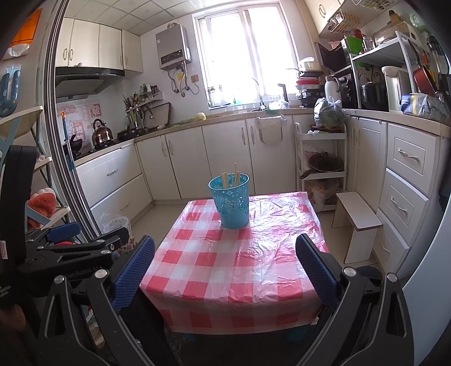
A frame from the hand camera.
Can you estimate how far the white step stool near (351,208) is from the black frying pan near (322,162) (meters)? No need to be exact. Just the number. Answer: 0.49
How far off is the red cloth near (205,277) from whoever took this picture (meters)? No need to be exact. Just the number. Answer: 0.40
